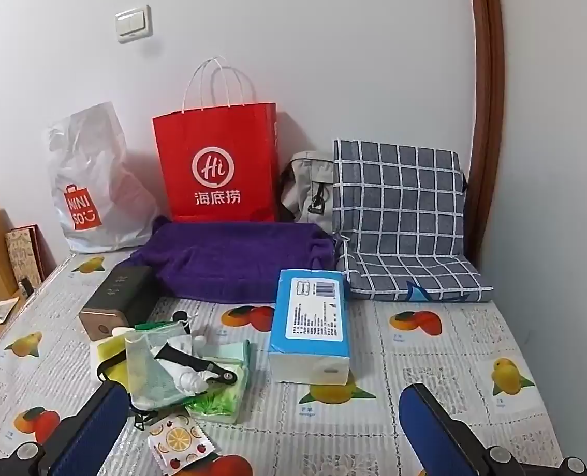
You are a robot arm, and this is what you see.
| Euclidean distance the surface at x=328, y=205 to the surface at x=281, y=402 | 409 millimeters |
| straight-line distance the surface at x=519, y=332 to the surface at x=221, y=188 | 702 millimeters |
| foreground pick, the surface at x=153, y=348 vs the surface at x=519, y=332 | the surface at x=153, y=348 |
